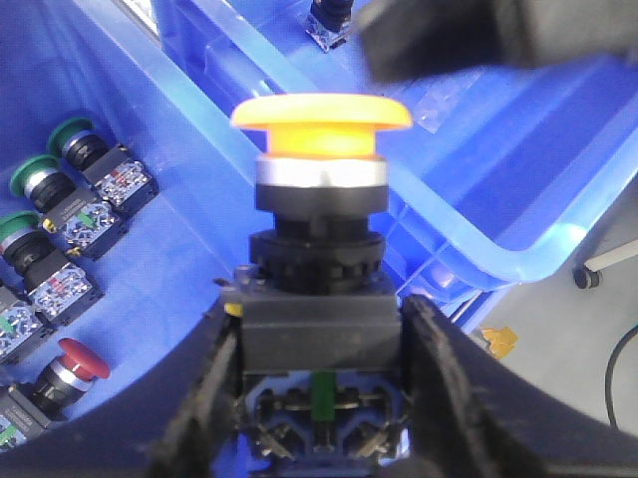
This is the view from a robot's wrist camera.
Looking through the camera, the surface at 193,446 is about 0.06 m away.
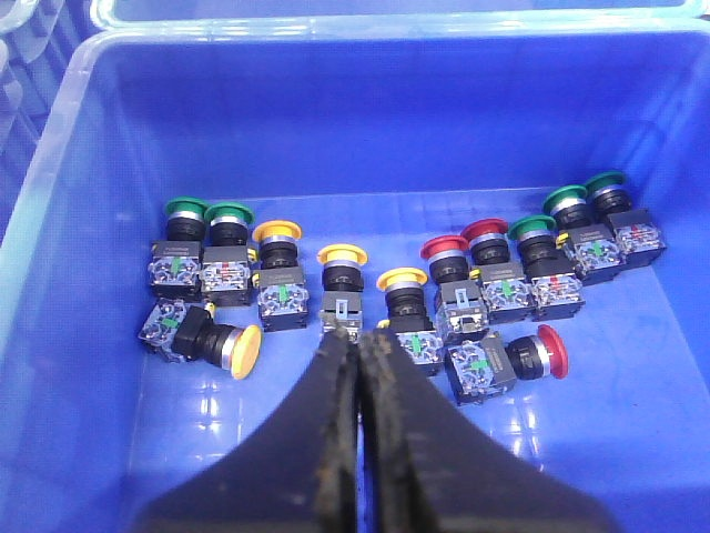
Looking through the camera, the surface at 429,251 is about 0.42 m away.
